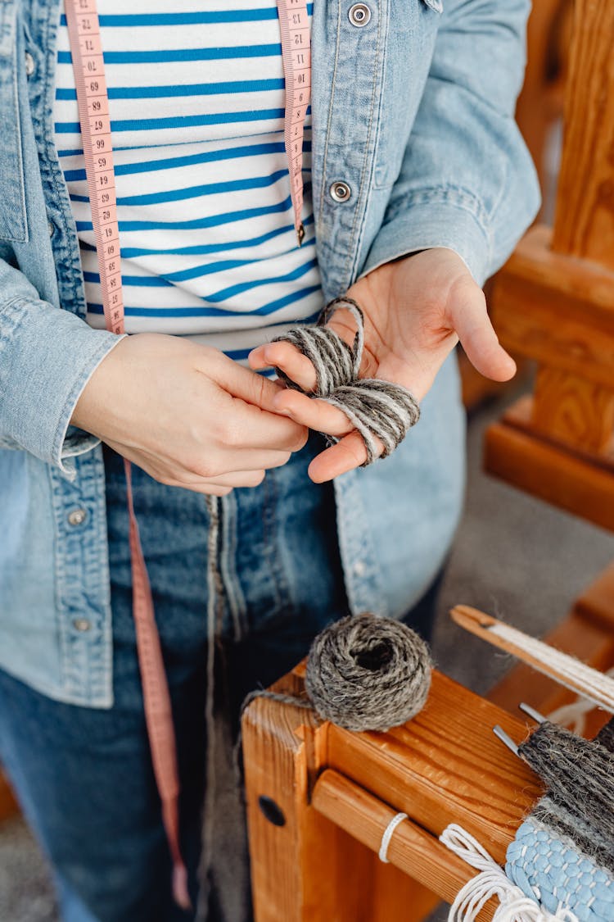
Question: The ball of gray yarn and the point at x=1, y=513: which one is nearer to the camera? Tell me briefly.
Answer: The ball of gray yarn sits closer.

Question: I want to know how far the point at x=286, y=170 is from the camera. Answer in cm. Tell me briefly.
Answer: The camera is 76.8 cm from the point at x=286, y=170.

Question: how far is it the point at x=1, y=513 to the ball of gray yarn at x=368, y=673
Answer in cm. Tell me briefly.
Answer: Around 29.1 cm.

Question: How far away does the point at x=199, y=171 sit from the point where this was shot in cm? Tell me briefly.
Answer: The point at x=199, y=171 sits about 73.8 cm away.

